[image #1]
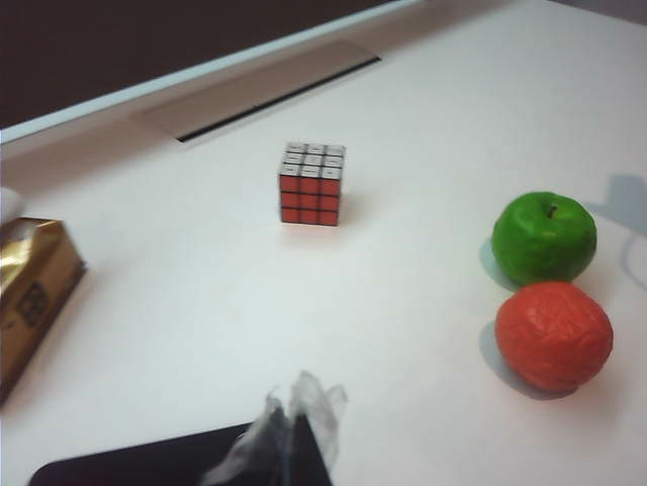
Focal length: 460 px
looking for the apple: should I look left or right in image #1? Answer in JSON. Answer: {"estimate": "right"}
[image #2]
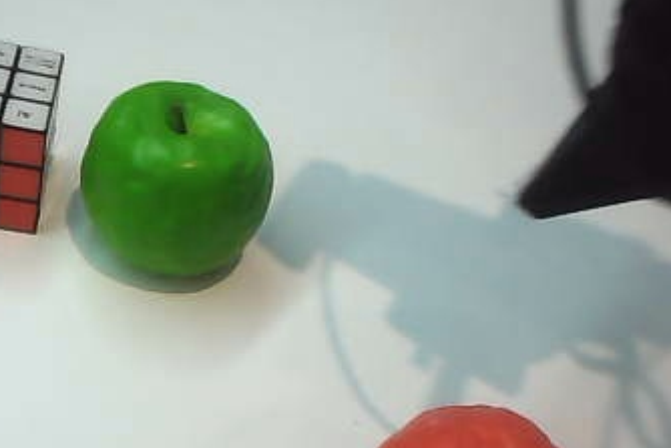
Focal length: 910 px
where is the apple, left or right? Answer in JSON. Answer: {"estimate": "left"}
